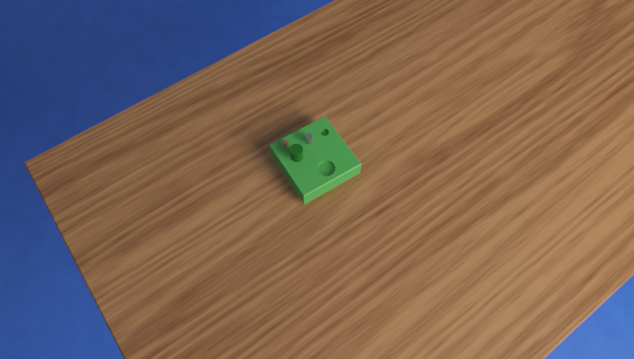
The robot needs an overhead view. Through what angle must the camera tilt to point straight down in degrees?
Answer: 27
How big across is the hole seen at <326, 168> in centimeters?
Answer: 2
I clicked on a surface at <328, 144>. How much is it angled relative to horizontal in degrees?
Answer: 0
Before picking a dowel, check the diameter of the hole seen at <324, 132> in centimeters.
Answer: 1
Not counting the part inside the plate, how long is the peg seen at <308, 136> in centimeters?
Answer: 1
